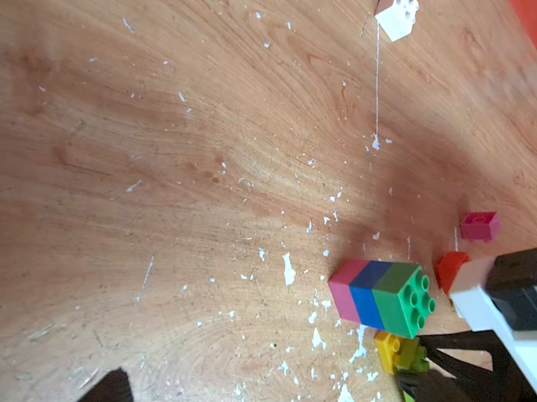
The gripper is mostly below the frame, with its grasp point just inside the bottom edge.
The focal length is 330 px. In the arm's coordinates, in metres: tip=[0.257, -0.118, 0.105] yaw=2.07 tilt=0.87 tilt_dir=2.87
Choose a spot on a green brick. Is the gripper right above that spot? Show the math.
Green brick: pixel (401, 288)
Going straight down, the gripper lands at: (159, 324)
Error right in the picture ≈ 0.128 m
Error up in the picture ≈ 0.012 m
Picture right, in the arm's axes = (cos(yaw), sin(yaw)) = (cos(2.07), sin(2.07)) = (-0.479, 0.878)
Picture up, in the arm's axes = (-sin(yaw), cos(yaw)) = (-0.878, -0.479)
Move = error right * picture right + error up * picture up = 0.128 * (-0.479, 0.878) + 0.012 * (-0.878, -0.479) = (-0.072, 0.107) m
New position = tip + move = (0.257, -0.118) + (-0.072, 0.107) = (0.185, -0.011) m
Length of the move = sqrt((-0.072)^2 + 0.107^2) = 0.129 m
Lined up (within 0.02 m)? 0.129 >= 0.02, so no
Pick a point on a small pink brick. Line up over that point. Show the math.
Small pink brick: pixel (352, 267)
Going straight down, the gripper lands at: (159, 324)
Error right in the picture ≈ 0.141 m
Error up in the picture ≈ 0.020 m
Picture right, in the arm's axes = (cos(yaw), sin(yaw)) = (cos(2.07), sin(2.07)) = (-0.479, 0.878)
Picture up, in the arm's axes = (-sin(yaw), cos(yaw)) = (-0.878, -0.479)
Move = error right * picture right + error up * picture up = 0.141 * (-0.479, 0.878) + 0.020 * (-0.878, -0.479) = (-0.085, 0.114) m
New position = tip + move = (0.257, -0.118) + (-0.085, 0.114) = (0.172, -0.004) m
Length of the move = sqrt((-0.085)^2 + 0.114^2) = 0.142 m
Lined up to begin with (within 0.02 m)? 0.142 >= 0.02, so no
